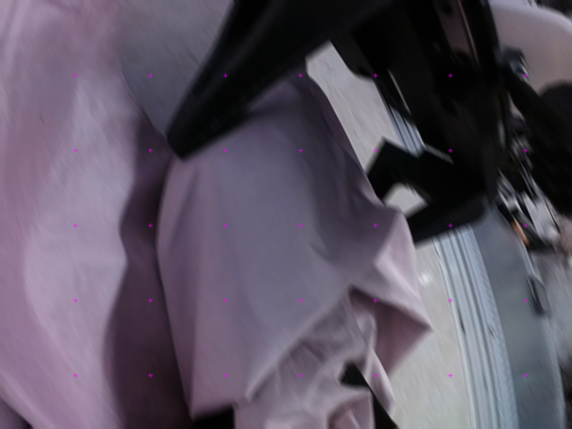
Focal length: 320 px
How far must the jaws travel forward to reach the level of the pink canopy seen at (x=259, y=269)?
6 mm
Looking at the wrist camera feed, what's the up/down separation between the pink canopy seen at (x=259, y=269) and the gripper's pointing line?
up by 38 mm
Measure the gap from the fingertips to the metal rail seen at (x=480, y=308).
277 mm
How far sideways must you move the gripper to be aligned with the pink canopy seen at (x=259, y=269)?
left by 8 mm
